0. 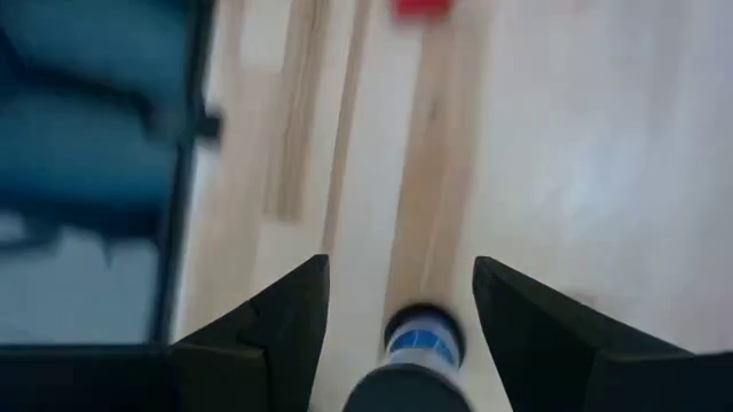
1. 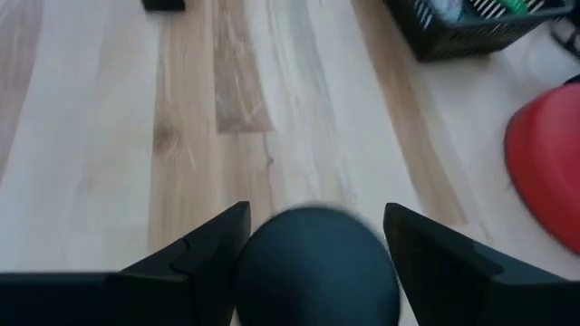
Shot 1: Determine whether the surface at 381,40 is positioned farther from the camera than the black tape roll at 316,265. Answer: yep
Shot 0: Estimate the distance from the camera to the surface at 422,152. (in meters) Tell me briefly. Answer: I'd estimate 0.22 metres.
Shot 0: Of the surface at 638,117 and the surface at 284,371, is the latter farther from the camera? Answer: nope
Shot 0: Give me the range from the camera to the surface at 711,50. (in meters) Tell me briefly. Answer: Close to 0.19 metres.
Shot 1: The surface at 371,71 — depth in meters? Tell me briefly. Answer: Around 0.25 metres.
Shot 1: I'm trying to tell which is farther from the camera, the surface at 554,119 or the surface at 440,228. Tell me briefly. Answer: My answer is the surface at 554,119.
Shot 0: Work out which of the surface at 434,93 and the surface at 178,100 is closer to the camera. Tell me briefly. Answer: The surface at 434,93 is nearer.
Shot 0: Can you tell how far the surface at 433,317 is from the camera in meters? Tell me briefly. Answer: The camera is 0.22 metres from the surface at 433,317.
